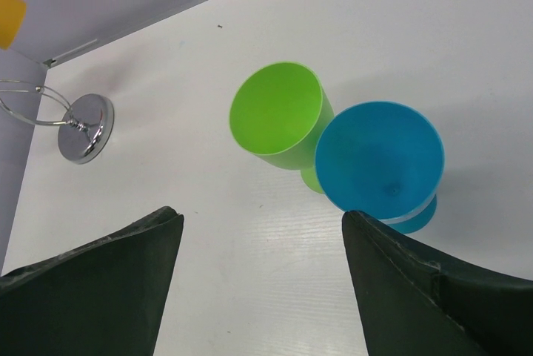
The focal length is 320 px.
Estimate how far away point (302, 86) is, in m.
0.278
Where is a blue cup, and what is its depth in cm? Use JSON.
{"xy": [378, 156], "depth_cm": 28.0}
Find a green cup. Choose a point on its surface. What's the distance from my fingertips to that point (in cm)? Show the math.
Where the fingertips would meet: at (260, 216), depth ≈ 14.9 cm
Green cup: at (280, 111), depth ≈ 30.4 cm
Forward = object depth − fingertip depth = 30.4 − 14.9 = 15.5 cm
Right of the fingertips ≈ 1.6 cm
Down from the fingertips ≈ -8.0 cm
Total distance = √(forward² + right² + down²) = √(15.5² + 1.6² + (-8.0)²) = 17.5 cm
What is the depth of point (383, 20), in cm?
41.8
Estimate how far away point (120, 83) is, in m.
0.642
